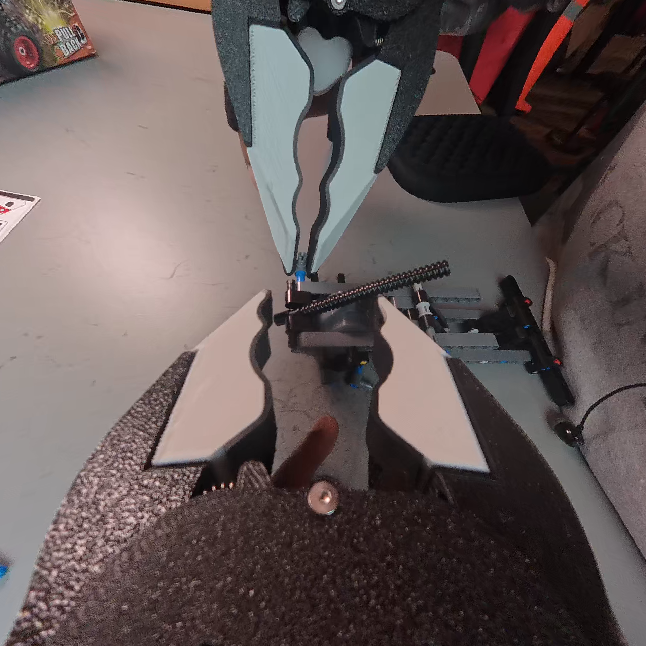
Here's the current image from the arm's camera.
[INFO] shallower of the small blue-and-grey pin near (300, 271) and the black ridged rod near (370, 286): black ridged rod
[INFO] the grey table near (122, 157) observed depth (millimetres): 257
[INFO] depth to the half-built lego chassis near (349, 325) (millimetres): 142
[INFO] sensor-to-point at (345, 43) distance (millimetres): 124
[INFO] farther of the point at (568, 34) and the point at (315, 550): point at (568, 34)
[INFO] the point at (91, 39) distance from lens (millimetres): 348
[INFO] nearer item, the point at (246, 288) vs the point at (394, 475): point at (394, 475)
